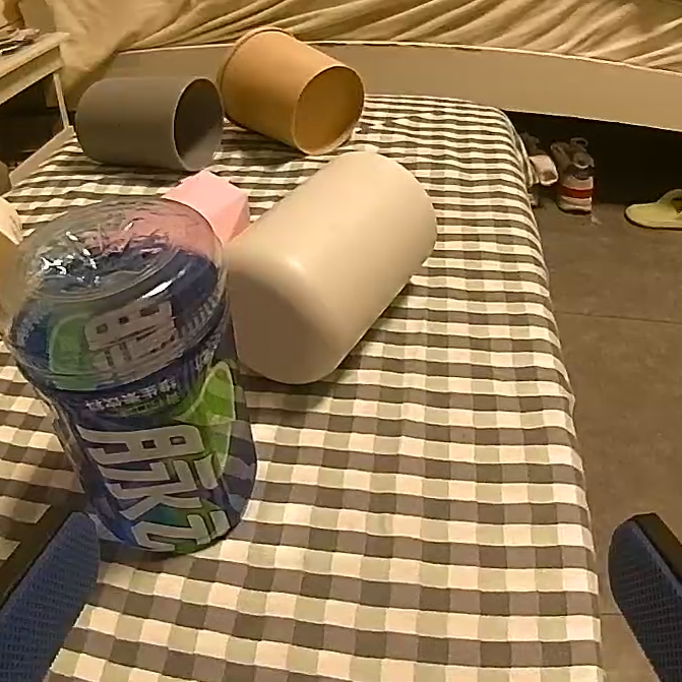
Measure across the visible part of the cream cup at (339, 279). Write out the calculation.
True size ≈ 6.7 cm
Edge pixels: (263, 213), (381, 316)
Size in the image = sqrt((381 - 263)^2 + (316 - 213)^2) = 157 px
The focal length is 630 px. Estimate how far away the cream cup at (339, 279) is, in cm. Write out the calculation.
Depth = focal length * true size / size in the image = 630 * 6.7 / 157 = 26.9 cm
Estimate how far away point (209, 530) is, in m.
0.208
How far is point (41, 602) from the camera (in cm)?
8.2
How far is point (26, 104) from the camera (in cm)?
124.2
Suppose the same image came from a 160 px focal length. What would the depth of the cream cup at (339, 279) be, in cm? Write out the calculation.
Depth = focal length * true size / size in the image = 160 * 6.7 / 157 = 6.8 cm
